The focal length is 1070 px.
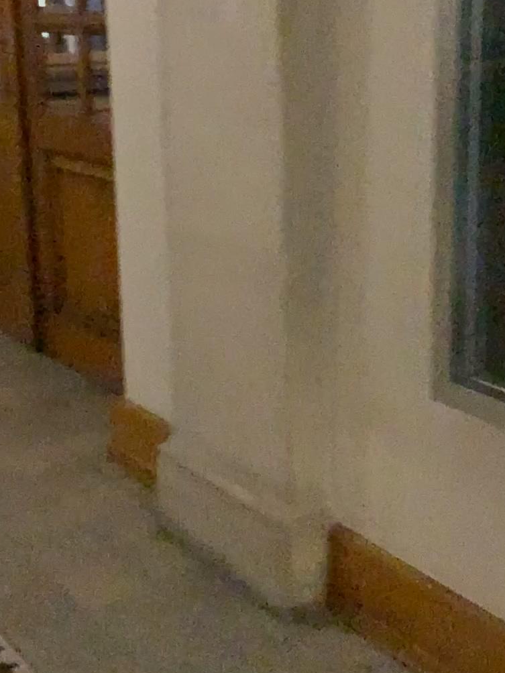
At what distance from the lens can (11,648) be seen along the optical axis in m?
2.60

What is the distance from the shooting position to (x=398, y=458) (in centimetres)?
248

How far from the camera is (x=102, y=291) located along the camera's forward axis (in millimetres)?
4110

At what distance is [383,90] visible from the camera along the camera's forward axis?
2.30 metres

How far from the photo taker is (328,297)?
2491 millimetres

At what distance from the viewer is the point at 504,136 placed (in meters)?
1.91

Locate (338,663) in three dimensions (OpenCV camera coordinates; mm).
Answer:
(195, 739, 2533)

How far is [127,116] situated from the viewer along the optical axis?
3.15 meters

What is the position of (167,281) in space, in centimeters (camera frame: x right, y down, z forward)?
(-25, -16, 311)

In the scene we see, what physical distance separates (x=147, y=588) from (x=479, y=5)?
1.72 metres

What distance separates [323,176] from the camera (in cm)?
238

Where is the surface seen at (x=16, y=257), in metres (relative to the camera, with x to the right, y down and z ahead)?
(-1.01, -0.34, 4.58)

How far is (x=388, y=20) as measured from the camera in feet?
7.37

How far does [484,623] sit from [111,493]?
4.55ft
